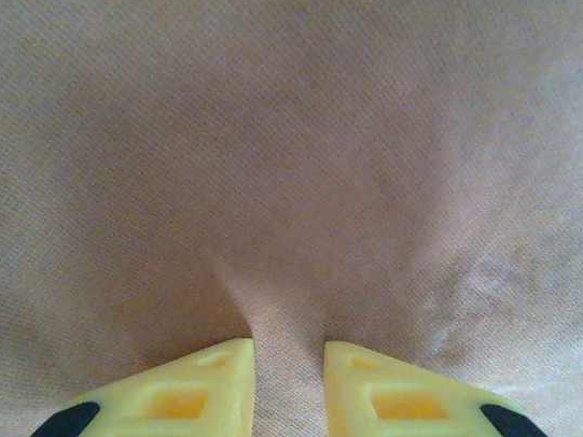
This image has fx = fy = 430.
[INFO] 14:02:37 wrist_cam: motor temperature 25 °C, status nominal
1. is point [25, 139] further away than 3 centimetres from cam
Yes.
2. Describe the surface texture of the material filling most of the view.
Fine woven texture
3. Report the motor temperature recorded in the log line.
25 °C
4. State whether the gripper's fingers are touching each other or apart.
The gripper's fingers are apart, with a gap between their tips.
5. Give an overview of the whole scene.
A brownish-tan cloth with soft creases and shadows fills almost the whole view. Two yellow gripper fingers with cut-out openings and dark parts at their outer edges reach in from the bottom.
